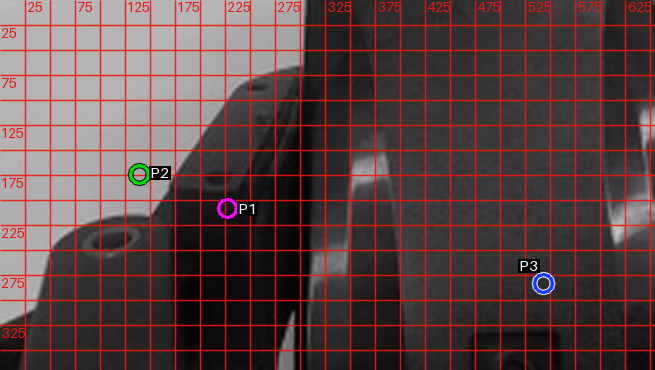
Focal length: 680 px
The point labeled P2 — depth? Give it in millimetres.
around 139 millimetres
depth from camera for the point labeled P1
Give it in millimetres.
around 70 millimetres
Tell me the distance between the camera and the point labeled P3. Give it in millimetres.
around 75 millimetres
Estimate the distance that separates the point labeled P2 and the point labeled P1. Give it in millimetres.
around 74 millimetres
